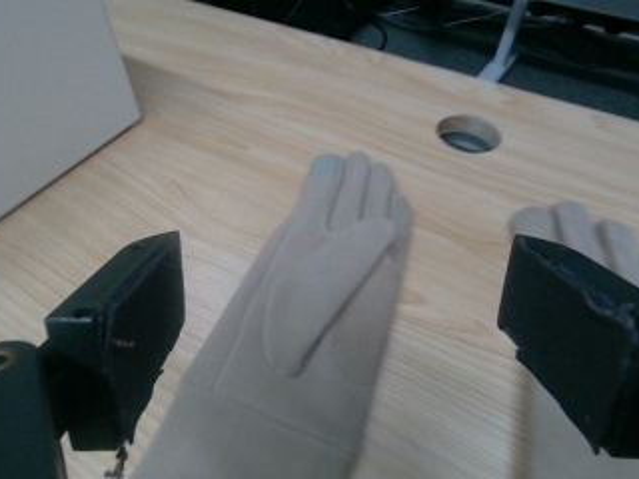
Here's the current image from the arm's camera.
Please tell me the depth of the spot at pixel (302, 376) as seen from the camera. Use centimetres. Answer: 22 cm
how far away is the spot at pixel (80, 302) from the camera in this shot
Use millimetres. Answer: 64 mm
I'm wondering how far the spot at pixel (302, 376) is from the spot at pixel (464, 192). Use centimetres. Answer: 17 cm
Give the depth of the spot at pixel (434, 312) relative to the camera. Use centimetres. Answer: 24 cm
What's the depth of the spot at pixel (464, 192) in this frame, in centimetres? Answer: 31 cm
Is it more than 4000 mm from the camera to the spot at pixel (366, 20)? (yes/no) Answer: no
